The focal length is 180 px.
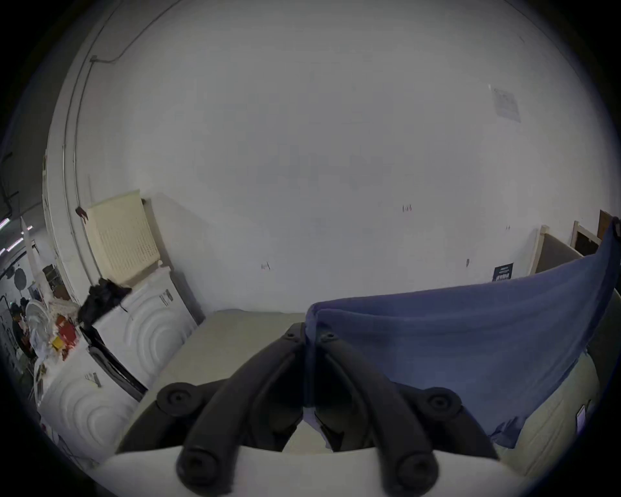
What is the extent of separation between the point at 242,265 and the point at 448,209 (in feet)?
3.27

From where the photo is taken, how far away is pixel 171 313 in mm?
815

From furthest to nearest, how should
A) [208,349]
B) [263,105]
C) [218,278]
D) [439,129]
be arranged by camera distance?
1. [218,278]
2. [208,349]
3. [263,105]
4. [439,129]

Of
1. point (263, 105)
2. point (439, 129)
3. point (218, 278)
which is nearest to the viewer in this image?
point (439, 129)

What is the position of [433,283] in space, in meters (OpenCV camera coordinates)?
(0.590, 0.164, 0.744)

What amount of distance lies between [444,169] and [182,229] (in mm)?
1331

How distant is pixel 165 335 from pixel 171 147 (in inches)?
40.39

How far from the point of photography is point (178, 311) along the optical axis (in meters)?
0.87

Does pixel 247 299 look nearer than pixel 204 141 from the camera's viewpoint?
No

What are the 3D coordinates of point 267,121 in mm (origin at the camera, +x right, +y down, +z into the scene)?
(-172, -511, 608)

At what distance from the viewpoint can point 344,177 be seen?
2.140 feet

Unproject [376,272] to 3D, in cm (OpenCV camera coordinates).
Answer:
(29.0, 10.3, 77.8)

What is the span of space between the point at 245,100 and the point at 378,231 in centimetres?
79.2

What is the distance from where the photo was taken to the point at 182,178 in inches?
30.13

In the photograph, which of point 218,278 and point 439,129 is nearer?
point 439,129

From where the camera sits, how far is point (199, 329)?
2.765 feet

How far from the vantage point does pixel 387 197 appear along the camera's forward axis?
649mm

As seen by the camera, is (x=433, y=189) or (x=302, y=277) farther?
(x=302, y=277)

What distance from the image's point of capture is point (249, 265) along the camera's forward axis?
889mm

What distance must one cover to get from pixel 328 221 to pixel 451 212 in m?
0.53

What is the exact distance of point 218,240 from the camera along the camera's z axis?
2.845 ft

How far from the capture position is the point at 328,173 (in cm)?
65.7

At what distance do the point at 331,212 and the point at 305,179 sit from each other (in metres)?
0.17
